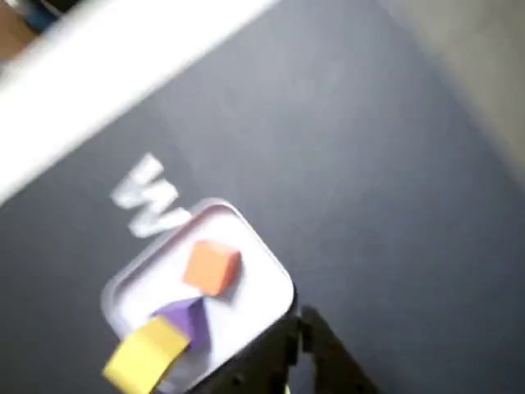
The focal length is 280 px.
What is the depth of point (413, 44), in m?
0.202
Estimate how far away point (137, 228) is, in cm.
21.6
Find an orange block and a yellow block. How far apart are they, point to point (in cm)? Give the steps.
Orange block: pixel (212, 268), depth ≈ 18.4 cm
Yellow block: pixel (139, 363), depth ≈ 16.0 cm
Offset across the image ≈ 6.0 cm
Depth offset = 18.4 - 16.0 = 2.4 cm
Total distance = √(offset across the image² + depth offset²) = √(6.0² + 2.4²) = 6.5 cm
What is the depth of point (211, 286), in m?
0.183
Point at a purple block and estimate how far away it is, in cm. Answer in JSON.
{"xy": [184, 313], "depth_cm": 18.3}
